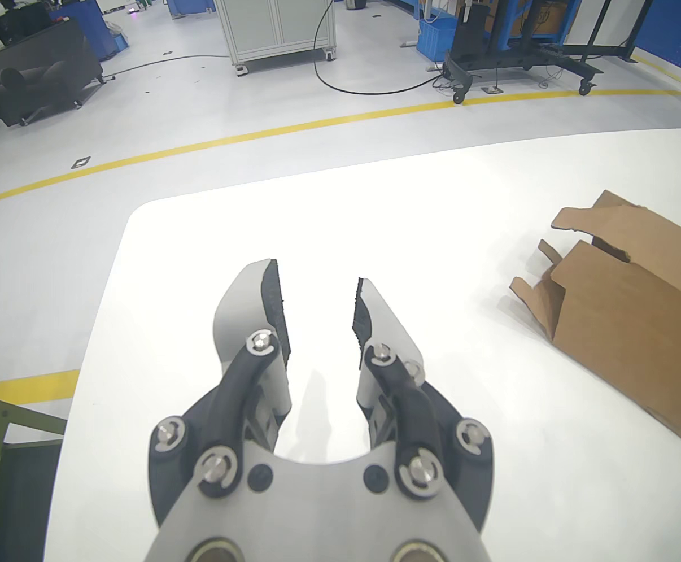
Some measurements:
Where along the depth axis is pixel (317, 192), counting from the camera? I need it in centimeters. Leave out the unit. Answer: 34.8
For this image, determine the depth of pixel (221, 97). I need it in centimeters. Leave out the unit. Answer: 221.0
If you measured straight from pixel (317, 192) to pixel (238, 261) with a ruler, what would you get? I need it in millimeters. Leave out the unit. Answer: 136
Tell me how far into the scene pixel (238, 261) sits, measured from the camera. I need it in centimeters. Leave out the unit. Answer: 28.7
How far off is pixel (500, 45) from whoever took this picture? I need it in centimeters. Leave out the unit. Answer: 207.6
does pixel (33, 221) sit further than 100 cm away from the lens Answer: Yes.
